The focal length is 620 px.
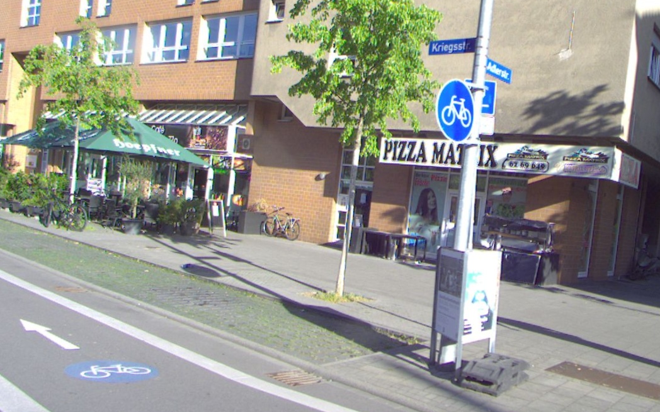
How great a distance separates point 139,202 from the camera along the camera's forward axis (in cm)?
1858

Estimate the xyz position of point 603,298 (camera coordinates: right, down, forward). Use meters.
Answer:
(6.69, 2.18, 14.52)

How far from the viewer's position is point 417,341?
790cm

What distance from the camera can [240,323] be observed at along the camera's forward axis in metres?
8.48

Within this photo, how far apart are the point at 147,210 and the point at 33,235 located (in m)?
3.05

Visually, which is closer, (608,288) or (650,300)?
(650,300)

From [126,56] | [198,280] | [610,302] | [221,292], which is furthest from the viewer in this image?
[126,56]

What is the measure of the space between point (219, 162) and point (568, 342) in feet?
64.3

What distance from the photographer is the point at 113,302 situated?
31.9 feet

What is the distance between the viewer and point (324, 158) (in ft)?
72.0

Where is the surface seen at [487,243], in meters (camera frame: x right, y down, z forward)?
(4.33, 0.99, 16.66)

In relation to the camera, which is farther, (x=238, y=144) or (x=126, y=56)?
(x=126, y=56)

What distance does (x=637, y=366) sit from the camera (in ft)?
23.5

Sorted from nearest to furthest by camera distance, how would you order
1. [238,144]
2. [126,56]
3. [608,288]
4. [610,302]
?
[610,302], [608,288], [238,144], [126,56]

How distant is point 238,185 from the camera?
31.4 metres

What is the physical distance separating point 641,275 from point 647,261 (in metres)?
0.56

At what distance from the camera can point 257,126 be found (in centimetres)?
2387

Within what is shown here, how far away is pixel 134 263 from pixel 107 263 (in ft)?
1.74

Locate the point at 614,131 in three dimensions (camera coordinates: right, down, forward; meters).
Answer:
(6.77, -1.71, 14.16)

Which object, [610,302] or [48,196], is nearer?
[610,302]

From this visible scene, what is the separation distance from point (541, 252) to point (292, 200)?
998 cm

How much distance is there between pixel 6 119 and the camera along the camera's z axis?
3679cm

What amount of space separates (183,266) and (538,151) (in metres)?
9.03
